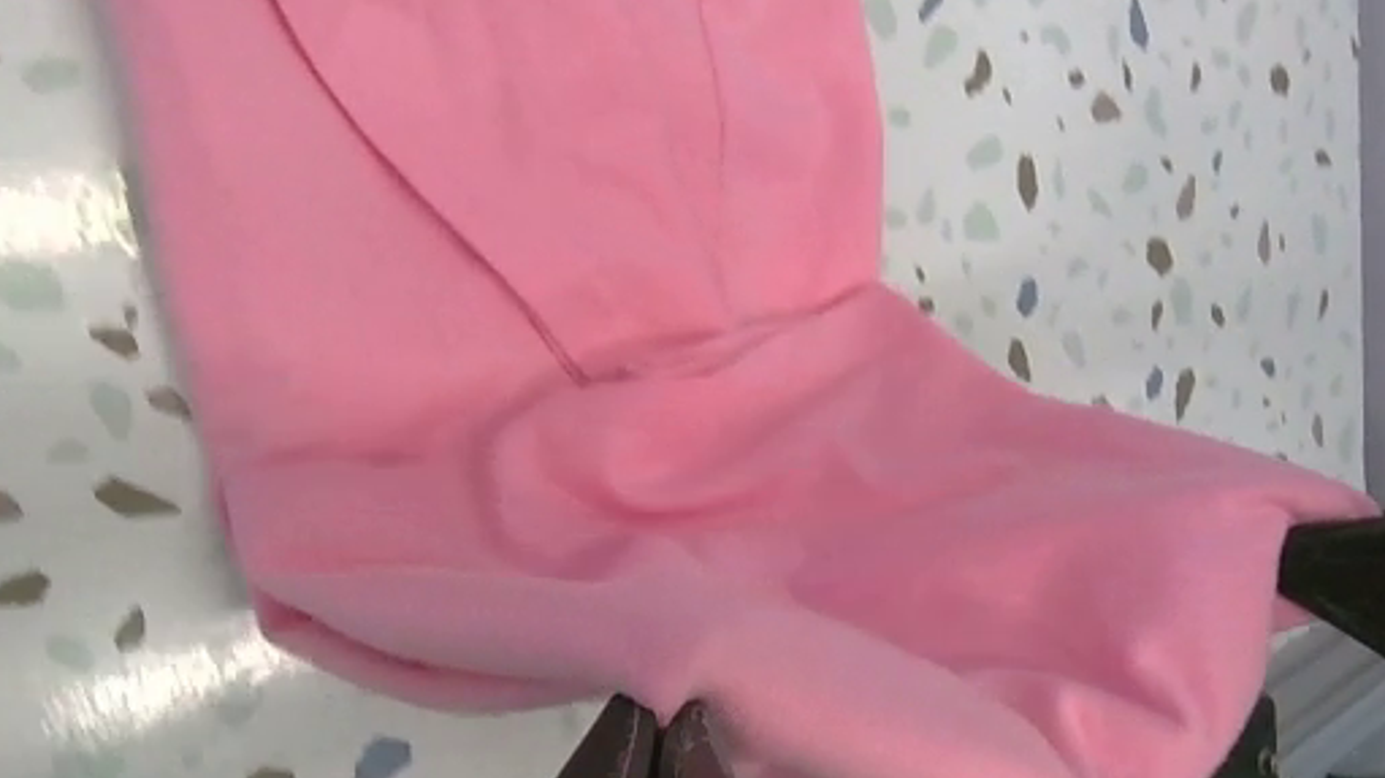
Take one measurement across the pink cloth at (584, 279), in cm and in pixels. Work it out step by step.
Physical span ≈ 29.0 cm
Edges: (142, 150), (1367, 509)
Apparent span = √((1367 - 142)² + (509 - 150)²) = 1277 px
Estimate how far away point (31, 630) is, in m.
0.24
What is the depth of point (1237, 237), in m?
0.52
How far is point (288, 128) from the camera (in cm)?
25.7
